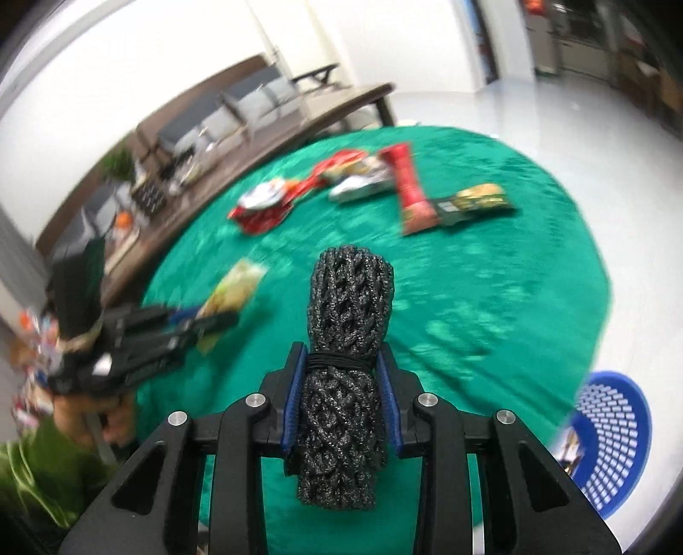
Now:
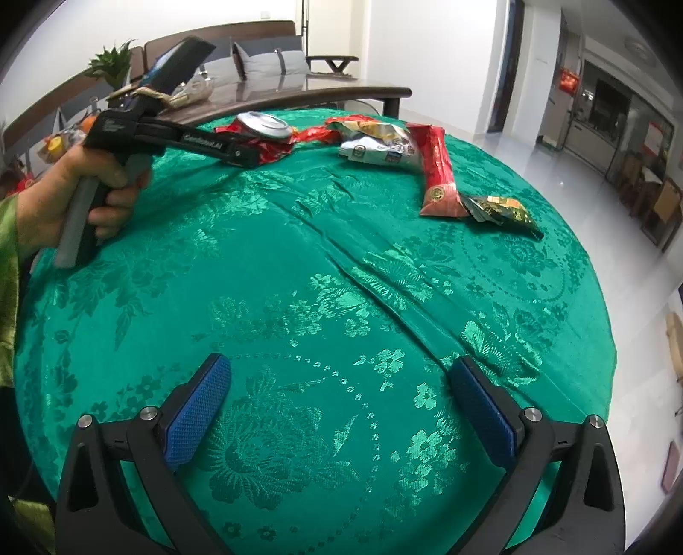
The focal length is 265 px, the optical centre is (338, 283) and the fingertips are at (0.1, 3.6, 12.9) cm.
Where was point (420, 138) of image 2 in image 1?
[390, 161]
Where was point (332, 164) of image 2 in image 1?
[333, 207]
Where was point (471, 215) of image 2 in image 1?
[442, 222]
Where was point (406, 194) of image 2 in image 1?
[392, 218]
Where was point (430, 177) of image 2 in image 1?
[403, 199]
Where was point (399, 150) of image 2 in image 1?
[379, 179]
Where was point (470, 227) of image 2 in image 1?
[446, 230]
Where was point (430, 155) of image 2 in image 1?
[400, 178]
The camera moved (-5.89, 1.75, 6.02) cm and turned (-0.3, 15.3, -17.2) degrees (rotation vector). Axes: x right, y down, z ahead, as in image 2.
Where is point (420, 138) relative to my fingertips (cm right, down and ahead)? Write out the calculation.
Match in image 1: (390, 161)
Lens distortion: large, but it mostly cancels out here
Corrected for the turn = (390, 161) rotated by (0.3, -15.3, 17.2) degrees = (352, 173)
Parallax in x = 352 - 420 = -68 px
Pixels from centre = 352 - 338 = 14 px
Depth = (focal length · move right - pixels from centre · move ahead) / parallax = (265 · (-5.89) - 14 · 6.02) / (-68) = (-1560.85 - 84.28) / (-68) = -1645.13 / (-68) = 24.2 cm
Right of the camera ≈ 8.7 cm
Down from the camera ≈ -15.4 cm
From the fingertips = (right, down, depth) - fingertips = (8.7, -15.4, 24.2) - (0.1, 3.6, 12.9) = (8.6, -19.0, 11.3) cm
Between the fingers? no
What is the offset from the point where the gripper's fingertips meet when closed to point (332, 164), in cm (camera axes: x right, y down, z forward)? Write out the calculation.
Match in image 1: (333, 207)
Lens distortion: small
Corrected for the turn = (333, 207) rotated by (0.3, -15.3, 17.2) degrees = (285, 194)
Parallax in x = 285 - 332 = -47 px
Pixels from centre = 285 - 338 = -53 px
Depth = (focal length · move right - pixels from centre · move ahead) / parallax = (265 · (-5.89) - (-53) · 6.02) / (-47) = (-1560.85 - (-319.06)) / (-47) = -1241.79 / (-47) = 26.4 cm
Right of the camera ≈ -0.6 cm
Down from the camera ≈ -12.8 cm
From the fingertips = (right, down, depth) - fingertips = (-0.6, -12.8, 26.4) - (0.1, 3.6, 12.9) = (-0.7, -16.4, 13.5) cm
Between the fingers? no
